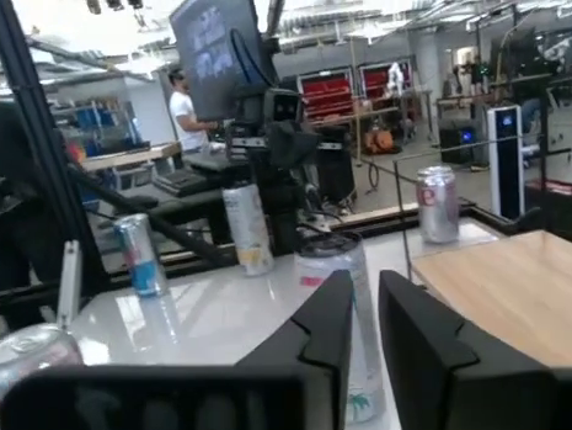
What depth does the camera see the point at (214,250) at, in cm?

76.4 centimeters.

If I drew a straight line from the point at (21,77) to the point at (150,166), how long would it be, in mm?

1654 millimeters.

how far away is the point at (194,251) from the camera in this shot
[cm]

76.2 centimeters.

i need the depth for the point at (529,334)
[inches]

12.5 inches.

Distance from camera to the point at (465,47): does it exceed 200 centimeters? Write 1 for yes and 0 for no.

1

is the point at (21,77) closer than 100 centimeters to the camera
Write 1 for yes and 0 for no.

1

